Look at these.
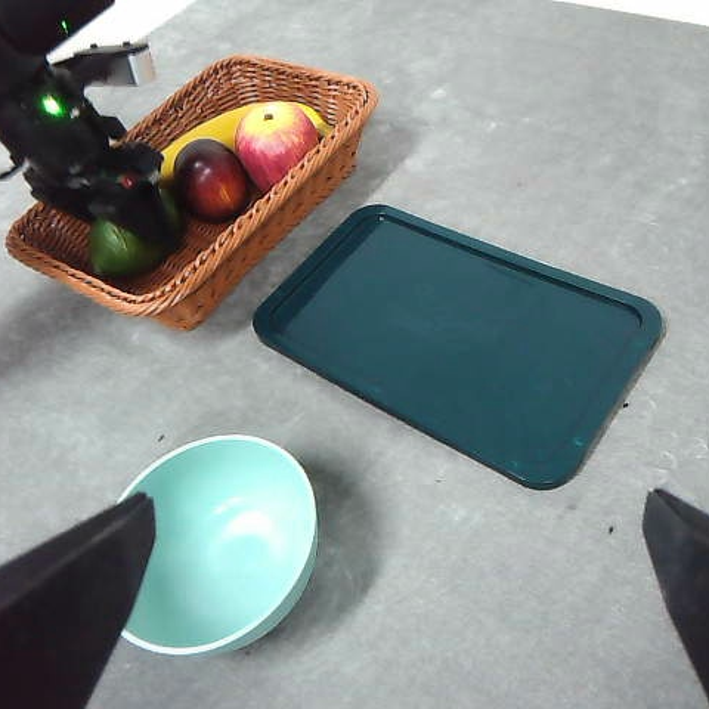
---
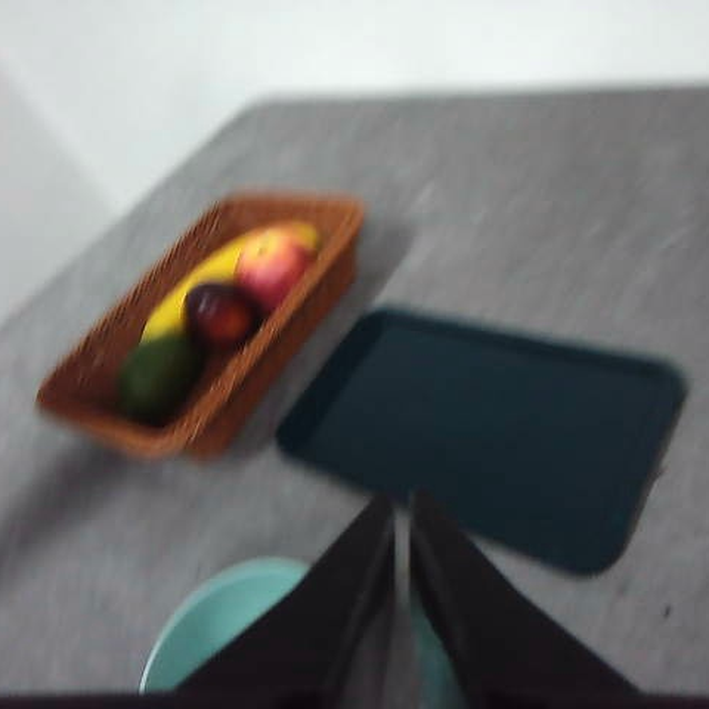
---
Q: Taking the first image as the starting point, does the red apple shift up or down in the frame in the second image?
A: Down
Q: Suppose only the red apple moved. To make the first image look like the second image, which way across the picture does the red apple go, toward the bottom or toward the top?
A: Toward the bottom
